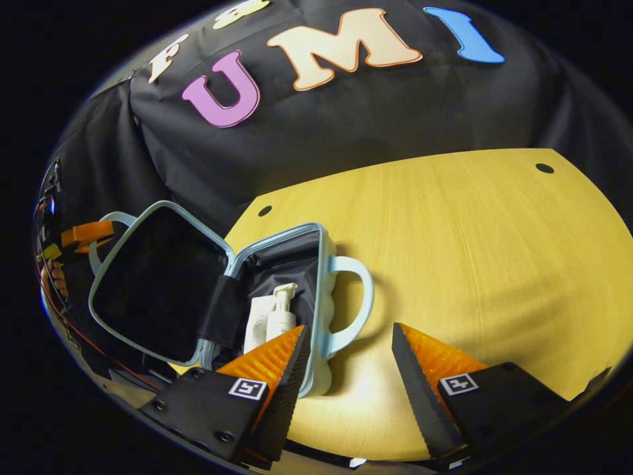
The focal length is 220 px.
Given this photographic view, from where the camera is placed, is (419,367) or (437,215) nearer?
(419,367)

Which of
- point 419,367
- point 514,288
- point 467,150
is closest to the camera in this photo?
point 419,367

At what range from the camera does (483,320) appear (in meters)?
0.191

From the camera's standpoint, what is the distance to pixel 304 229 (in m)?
0.387

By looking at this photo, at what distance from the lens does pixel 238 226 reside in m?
0.774

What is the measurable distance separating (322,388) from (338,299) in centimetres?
17.5

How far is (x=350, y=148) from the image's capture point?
2.030 feet

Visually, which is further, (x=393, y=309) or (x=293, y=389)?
(x=393, y=309)

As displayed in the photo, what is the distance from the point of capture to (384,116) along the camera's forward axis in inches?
19.84

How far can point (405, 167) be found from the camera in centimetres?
55.0

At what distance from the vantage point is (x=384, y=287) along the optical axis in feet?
1.033

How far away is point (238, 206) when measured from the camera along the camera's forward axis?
910mm

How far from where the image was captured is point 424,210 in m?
0.394

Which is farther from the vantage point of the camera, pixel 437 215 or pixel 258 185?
pixel 258 185

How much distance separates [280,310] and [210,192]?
0.733 m

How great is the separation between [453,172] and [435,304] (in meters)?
0.403

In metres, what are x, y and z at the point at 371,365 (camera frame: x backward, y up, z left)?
(-0.231, -0.197, -0.068)

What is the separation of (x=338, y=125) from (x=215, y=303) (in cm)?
62.9

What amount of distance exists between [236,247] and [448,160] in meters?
0.722

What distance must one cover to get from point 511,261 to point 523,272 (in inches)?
1.21

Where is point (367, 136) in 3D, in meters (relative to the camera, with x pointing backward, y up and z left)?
(-0.572, 0.356, -0.146)

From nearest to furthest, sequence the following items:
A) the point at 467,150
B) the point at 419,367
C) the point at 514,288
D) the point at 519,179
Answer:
the point at 419,367 < the point at 514,288 < the point at 519,179 < the point at 467,150

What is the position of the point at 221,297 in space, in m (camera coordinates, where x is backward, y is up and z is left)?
(-0.383, -0.134, 0.196)
